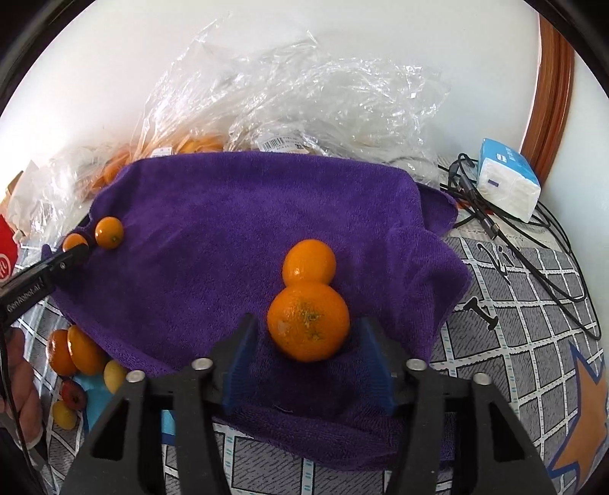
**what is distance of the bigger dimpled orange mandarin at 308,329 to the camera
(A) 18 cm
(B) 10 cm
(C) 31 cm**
B

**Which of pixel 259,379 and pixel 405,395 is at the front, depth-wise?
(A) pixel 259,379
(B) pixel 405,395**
B

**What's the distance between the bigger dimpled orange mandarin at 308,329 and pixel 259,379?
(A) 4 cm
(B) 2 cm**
A

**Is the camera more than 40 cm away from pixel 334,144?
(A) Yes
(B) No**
B

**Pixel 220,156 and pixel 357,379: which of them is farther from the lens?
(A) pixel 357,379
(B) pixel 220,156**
B

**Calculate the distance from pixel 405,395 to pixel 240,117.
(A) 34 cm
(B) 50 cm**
A

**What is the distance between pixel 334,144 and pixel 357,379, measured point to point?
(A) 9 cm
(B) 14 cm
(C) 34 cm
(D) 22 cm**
D

